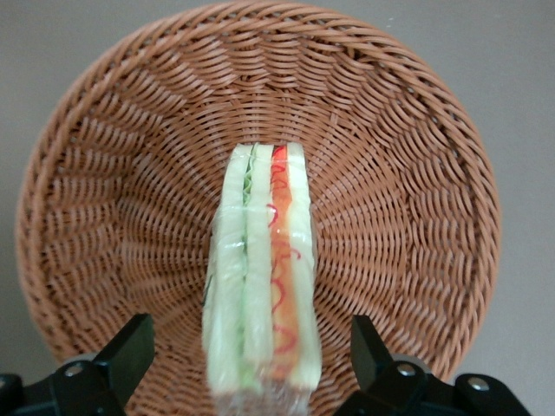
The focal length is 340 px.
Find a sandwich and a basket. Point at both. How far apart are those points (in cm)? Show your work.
Sandwich: pixel (260, 276), depth ≈ 15.7 cm
Basket: pixel (417, 174), depth ≈ 22.9 cm
Offset in the image plane ≈ 11.7 cm
Depth offset = 22.9 - 15.7 = 7.2 cm
Total distance = √(offset in the image plane² + depth offset²) = √(11.7² + 7.2²) = 13.7 cm
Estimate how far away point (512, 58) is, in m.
0.241
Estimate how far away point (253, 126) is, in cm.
23.8
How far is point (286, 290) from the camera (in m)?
0.156
